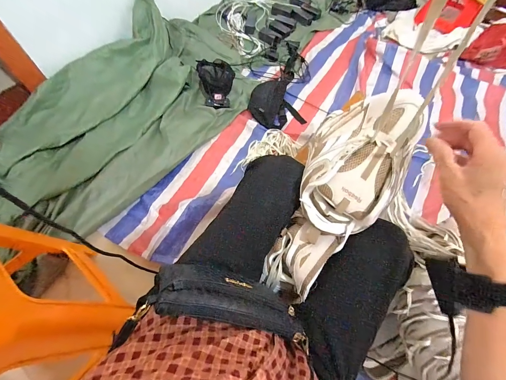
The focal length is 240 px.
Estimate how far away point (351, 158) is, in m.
0.343
